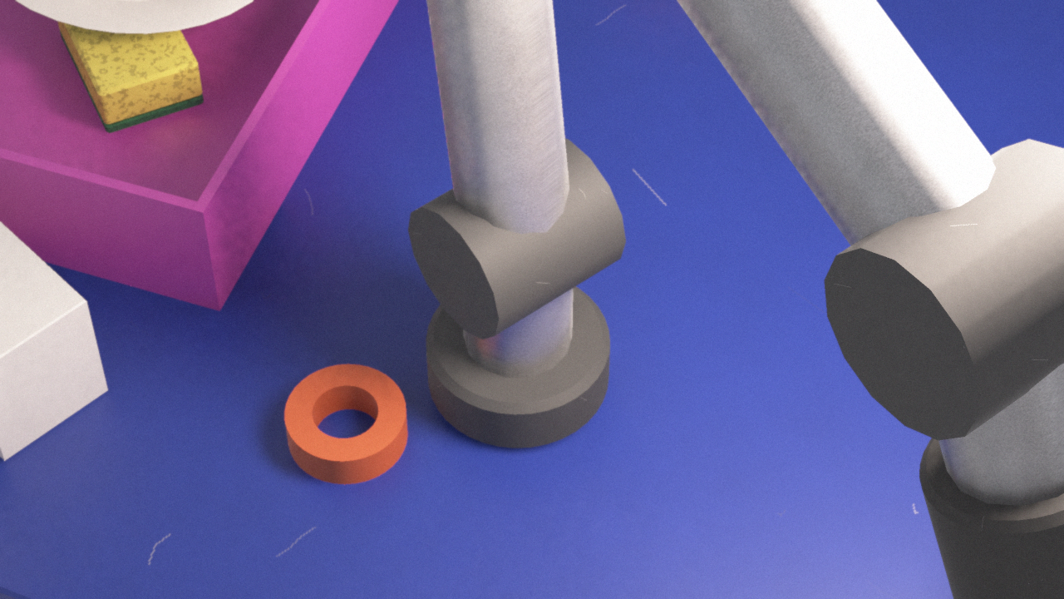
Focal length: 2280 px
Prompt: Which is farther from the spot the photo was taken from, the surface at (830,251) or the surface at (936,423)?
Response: the surface at (830,251)

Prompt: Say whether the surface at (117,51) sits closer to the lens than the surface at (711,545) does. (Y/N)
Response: N

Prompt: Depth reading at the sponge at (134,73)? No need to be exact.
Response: roughly 1.2m

